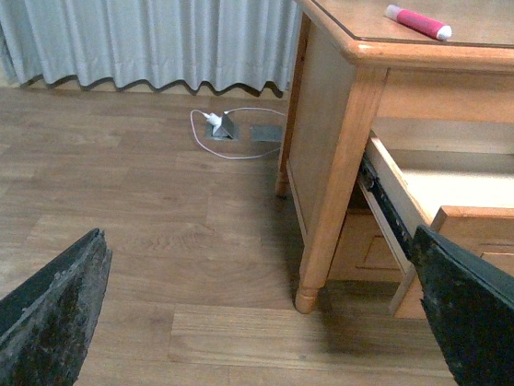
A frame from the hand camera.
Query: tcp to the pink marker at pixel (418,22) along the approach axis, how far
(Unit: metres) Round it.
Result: 0.37
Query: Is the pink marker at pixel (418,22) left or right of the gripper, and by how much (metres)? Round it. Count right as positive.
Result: +0.22
